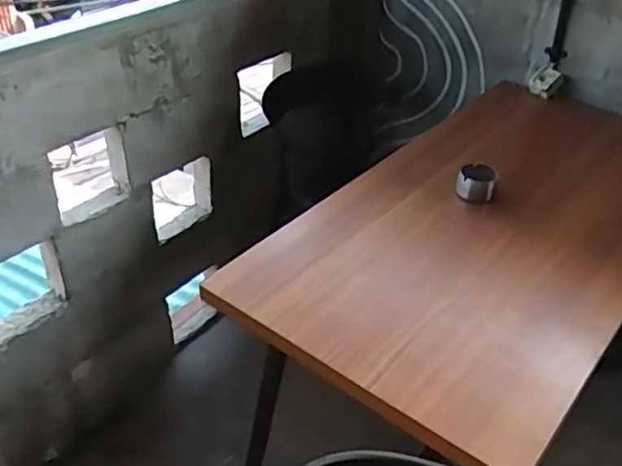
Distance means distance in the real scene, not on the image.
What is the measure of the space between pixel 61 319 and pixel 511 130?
125.7 cm

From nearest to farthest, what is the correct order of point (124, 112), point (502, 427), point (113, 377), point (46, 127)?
point (502, 427) < point (46, 127) < point (124, 112) < point (113, 377)

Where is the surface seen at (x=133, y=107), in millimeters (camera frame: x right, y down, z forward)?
(-433, -308, 1558)

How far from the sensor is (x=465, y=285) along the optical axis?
113.9 cm

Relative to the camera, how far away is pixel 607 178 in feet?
4.96

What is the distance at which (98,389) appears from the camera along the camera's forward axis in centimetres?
182.6

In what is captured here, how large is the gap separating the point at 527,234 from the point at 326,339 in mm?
541

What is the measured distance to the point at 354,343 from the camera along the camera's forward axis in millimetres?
1024

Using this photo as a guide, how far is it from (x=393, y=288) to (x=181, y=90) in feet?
2.74

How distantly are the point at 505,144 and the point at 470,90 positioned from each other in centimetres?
56.2

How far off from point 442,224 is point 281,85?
96.3 centimetres

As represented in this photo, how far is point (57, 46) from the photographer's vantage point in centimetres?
129.2

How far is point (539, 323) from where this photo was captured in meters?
1.06

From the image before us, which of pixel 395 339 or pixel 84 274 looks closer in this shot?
pixel 395 339

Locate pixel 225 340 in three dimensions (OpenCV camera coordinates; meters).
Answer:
(-0.279, 0.351, 2.086)

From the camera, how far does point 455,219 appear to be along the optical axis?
4.393ft

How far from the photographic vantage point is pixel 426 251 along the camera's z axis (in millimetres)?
1230

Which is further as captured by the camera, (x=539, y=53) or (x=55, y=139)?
(x=539, y=53)

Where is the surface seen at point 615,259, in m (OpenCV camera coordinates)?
(0.600, 0.052, 1.258)

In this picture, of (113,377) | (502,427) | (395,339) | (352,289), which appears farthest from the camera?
(113,377)

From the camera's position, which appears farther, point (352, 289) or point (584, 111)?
point (584, 111)

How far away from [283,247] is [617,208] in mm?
751

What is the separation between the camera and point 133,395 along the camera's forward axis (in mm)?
1961
